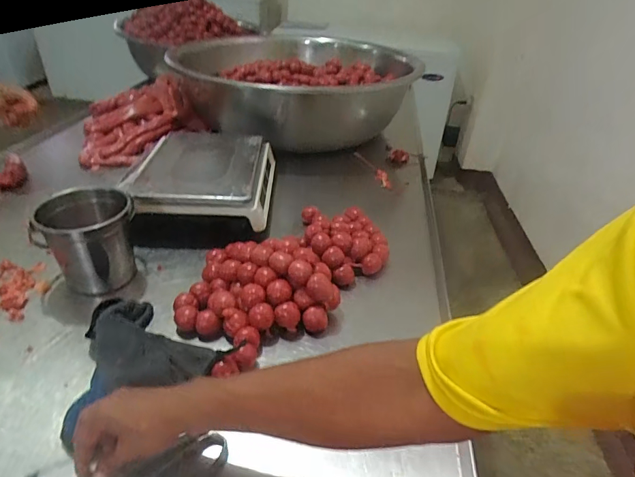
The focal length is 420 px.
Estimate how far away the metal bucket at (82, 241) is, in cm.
66.2
